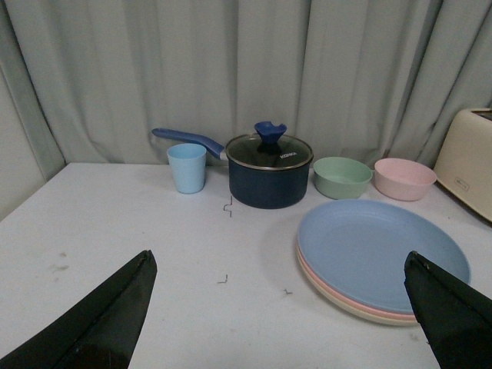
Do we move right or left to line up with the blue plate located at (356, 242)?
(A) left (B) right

B

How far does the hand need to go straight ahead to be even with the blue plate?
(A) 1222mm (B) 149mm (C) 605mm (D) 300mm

D

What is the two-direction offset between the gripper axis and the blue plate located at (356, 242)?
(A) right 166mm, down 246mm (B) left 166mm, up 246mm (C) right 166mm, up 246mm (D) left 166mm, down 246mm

A

